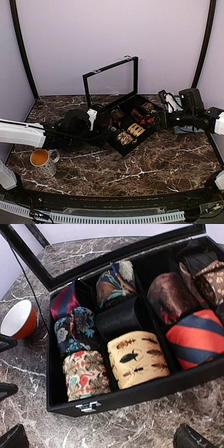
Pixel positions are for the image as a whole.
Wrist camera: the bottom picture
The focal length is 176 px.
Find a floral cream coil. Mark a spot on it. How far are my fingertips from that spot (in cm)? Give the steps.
Where the fingertips would meet: pixel (101, 436), depth ≈ 9.4 cm
Floral cream coil: pixel (85, 375), depth ≈ 23.4 cm
Forward = object depth − fingertip depth = 23.4 − 9.4 = 14.0 cm
Right of the fingertips ≈ -2.0 cm
Down from the fingertips ≈ -1.5 cm
Total distance = √(forward² + right² + down²) = √(14.0² + (-2.0)² + (-1.5)²) = 14.2 cm
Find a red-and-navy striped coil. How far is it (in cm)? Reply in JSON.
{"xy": [198, 338], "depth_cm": 18.6}
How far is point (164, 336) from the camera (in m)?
0.240
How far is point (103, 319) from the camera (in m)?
0.265
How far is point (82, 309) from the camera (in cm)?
27.7
